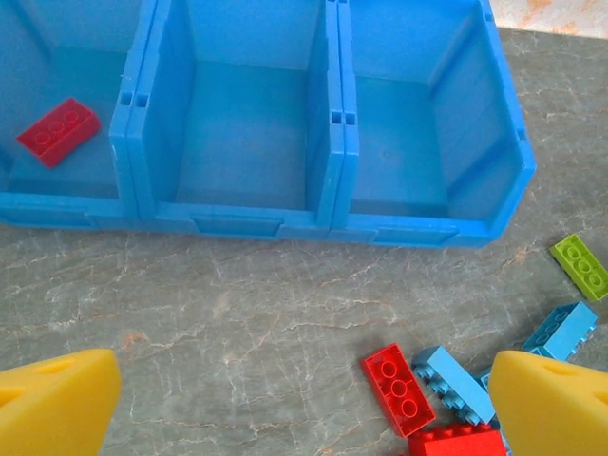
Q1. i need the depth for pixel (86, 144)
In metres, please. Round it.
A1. 0.37

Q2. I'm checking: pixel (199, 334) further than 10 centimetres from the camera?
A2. Yes.

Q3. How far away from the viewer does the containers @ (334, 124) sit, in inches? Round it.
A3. 11

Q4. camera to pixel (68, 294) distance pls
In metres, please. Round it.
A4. 0.32

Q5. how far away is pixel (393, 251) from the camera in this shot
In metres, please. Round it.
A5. 0.37

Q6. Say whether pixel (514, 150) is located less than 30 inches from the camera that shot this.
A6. Yes.

